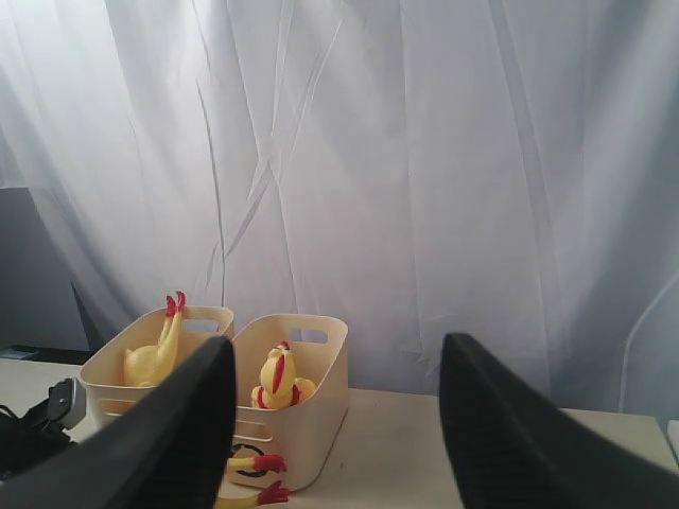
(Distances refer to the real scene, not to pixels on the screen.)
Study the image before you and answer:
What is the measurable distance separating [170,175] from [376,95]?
446 mm

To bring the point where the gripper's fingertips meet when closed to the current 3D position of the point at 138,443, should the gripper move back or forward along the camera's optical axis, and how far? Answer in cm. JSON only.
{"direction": "back", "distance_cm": 4.5}

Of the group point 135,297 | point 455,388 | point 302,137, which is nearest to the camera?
point 455,388

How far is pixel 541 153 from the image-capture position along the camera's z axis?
2.729 feet

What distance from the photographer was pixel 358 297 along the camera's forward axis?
3.316 feet

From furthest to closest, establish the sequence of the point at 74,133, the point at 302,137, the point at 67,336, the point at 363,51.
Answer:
the point at 67,336 → the point at 74,133 → the point at 302,137 → the point at 363,51

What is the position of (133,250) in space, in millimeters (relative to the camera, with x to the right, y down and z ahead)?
(-451, 42, 1157)

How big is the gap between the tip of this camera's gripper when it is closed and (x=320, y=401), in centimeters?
63.4

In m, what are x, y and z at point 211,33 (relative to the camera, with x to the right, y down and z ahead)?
(-0.220, -0.345, 0.916)

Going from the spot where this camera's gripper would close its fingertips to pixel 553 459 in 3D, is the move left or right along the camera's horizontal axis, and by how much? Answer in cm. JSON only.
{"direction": "right", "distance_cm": 2.9}

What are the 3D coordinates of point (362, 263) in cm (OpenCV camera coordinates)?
(4.6, 6.0, 98.1)

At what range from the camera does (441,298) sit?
96.3 centimetres

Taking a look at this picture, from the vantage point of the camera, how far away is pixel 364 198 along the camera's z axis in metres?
0.94

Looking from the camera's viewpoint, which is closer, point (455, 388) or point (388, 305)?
point (455, 388)

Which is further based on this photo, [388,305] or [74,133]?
[74,133]

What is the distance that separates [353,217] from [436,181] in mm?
164

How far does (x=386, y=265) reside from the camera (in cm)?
97.0

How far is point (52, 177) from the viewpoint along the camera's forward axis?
3.908ft

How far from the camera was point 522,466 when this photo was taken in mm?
74

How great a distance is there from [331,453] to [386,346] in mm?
284

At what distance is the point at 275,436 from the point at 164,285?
588 millimetres

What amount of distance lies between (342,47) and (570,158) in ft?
1.33

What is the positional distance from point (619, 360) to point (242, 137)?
30.43 inches

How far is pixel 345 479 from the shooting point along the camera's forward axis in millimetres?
742

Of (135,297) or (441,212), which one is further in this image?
(135,297)

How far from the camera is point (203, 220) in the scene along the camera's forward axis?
1.05 meters

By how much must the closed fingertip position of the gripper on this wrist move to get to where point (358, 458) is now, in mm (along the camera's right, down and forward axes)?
(31, 306, 661)
